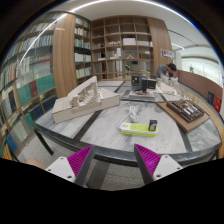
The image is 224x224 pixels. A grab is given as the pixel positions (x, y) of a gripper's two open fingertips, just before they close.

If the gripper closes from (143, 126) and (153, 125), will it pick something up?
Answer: No

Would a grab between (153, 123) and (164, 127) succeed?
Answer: No

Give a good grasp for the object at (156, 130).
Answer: [[146, 123], [158, 127]]

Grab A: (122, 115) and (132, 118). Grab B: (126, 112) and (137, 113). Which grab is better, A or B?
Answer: B

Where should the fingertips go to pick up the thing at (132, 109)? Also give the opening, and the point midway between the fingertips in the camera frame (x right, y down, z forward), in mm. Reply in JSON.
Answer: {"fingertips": [[126, 113], [137, 113]], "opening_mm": 73, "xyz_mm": [137, 12, 590]}

